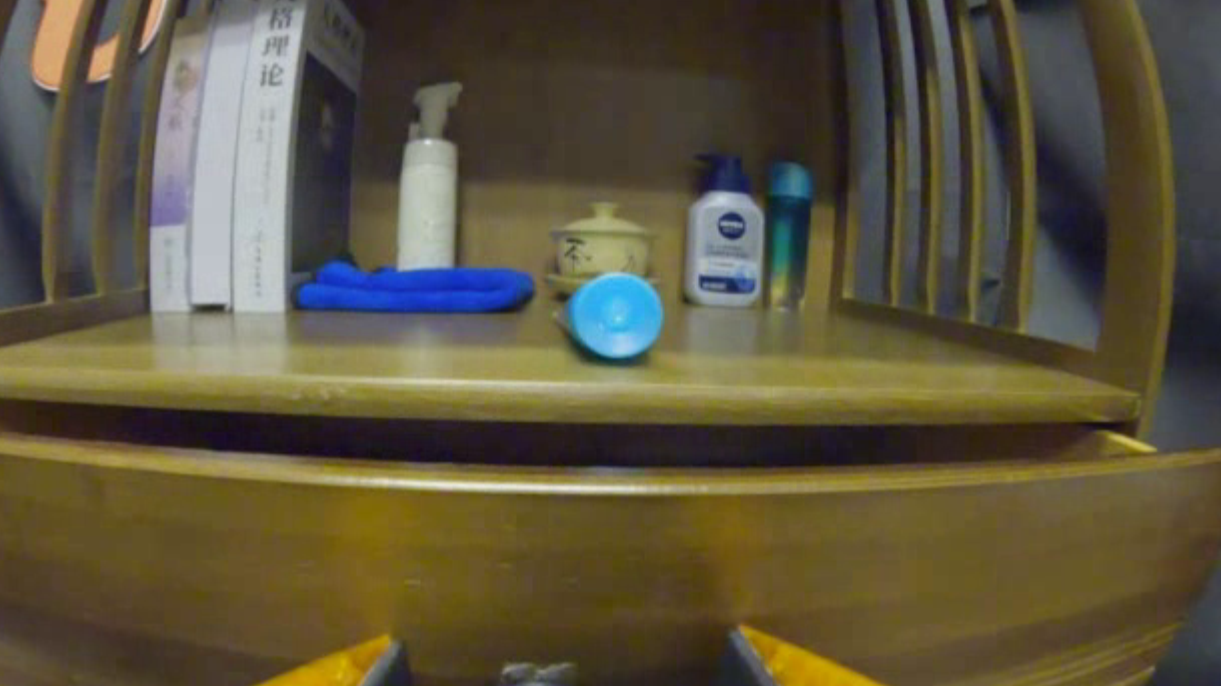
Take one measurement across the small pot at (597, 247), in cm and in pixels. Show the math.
True span ≈ 7.1 cm
Opposite edges: (553, 240), (651, 240)
Span in pixels = 651 - 553 = 98 px
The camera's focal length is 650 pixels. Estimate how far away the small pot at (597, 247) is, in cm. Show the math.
Depth = focal length · true span / span in pixels = 650 · 7.1 / 98 = 47.1 cm
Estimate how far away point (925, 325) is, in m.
0.391
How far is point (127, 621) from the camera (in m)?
0.139
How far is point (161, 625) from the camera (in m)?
0.139
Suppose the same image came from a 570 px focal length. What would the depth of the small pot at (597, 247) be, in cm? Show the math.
Depth = focal length · true span / span in pixels = 570 · 7.1 / 98 = 41.3 cm
